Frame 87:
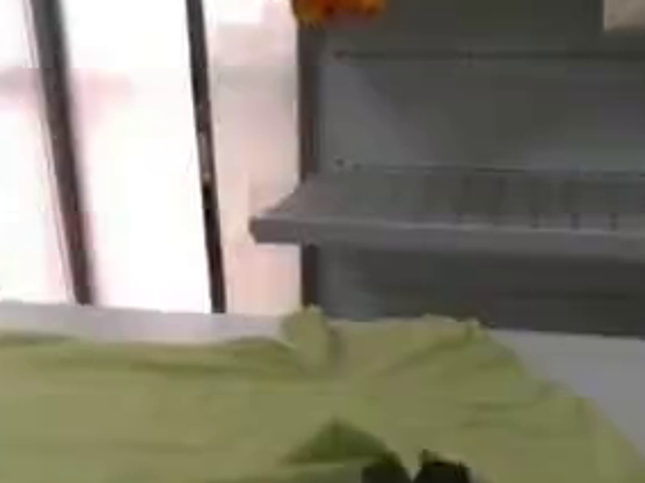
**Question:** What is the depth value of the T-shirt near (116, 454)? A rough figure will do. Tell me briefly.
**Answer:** The T-shirt near (116, 454) sits 0.39 meters from the camera.

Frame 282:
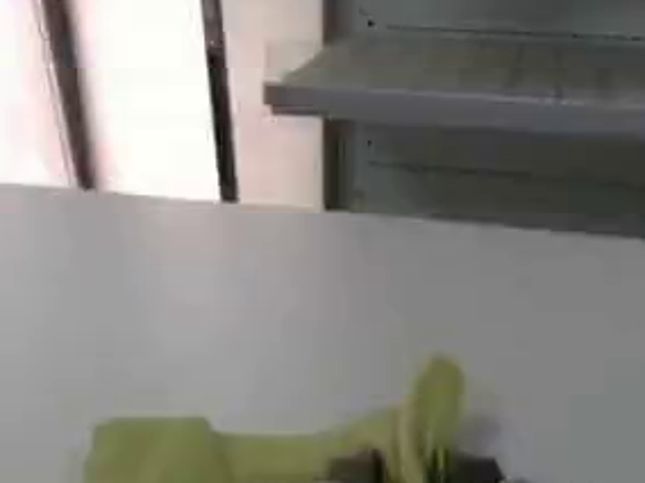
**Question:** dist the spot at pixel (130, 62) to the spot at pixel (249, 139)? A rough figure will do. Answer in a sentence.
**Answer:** The real-world distance between the spot at pixel (130, 62) and the spot at pixel (249, 139) is approximately 0.32 meters.

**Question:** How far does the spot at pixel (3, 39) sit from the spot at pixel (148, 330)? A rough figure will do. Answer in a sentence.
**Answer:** Taking depth into account, the spot at pixel (148, 330) and the spot at pixel (3, 39) are 1.75 meters apart.

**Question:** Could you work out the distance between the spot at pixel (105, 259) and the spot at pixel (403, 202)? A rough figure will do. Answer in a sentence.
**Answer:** Taking depth into account, the spot at pixel (105, 259) and the spot at pixel (403, 202) are 1.05 meters apart.

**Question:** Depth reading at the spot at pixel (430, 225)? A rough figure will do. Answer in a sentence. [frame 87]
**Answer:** The spot at pixel (430, 225) has a depth from the camera of 1.07 meters.

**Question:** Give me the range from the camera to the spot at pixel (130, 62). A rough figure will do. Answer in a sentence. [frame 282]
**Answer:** The range from the camera to the spot at pixel (130, 62) is 1.74 meters.

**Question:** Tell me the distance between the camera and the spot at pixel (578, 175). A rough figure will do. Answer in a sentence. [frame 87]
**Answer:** From the lens, the spot at pixel (578, 175) is about 1.32 meters away.

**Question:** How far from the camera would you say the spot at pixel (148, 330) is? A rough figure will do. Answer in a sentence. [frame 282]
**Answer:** The image puts the spot at pixel (148, 330) at a depth of 0.31 meters.

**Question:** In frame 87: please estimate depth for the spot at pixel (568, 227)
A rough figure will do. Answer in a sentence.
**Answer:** The estimated depth of the spot at pixel (568, 227) from the camera is 1.05 meters.

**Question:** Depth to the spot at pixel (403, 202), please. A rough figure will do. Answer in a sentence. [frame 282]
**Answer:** The distance between the lens and the spot at pixel (403, 202) is 1.38 meters.

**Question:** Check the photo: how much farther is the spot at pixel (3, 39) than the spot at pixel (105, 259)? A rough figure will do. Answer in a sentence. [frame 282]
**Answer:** The additional distance from the camera to the spot at pixel (3, 39), beyond the spot at pixel (105, 259), is 1.48 meters.

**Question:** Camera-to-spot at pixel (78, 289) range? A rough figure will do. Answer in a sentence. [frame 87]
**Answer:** By my estimate, the spot at pixel (78, 289) is 2.02 meters from the camera.

